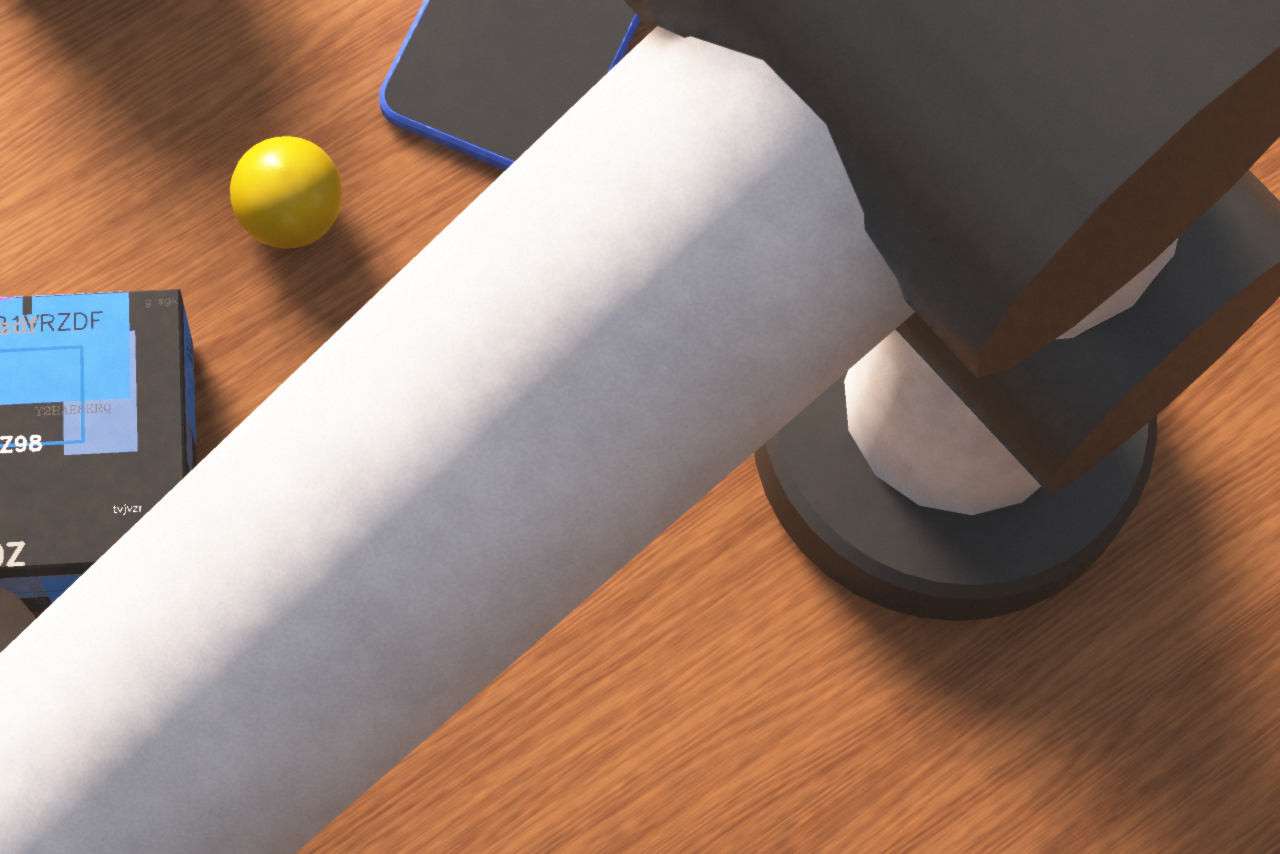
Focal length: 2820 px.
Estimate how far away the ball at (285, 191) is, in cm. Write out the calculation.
Real span ≈ 3.9 cm
Edge pixels: (246, 152), (325, 231)
Span in pixels = √((325 − 246)² + (231 − 152)²) = 112 px
Distance = focal length × real span / span in pixels = 2820 × 3.9 / 112 = 98.2 cm
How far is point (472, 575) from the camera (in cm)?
59.5
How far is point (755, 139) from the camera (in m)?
0.556
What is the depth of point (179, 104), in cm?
103.5
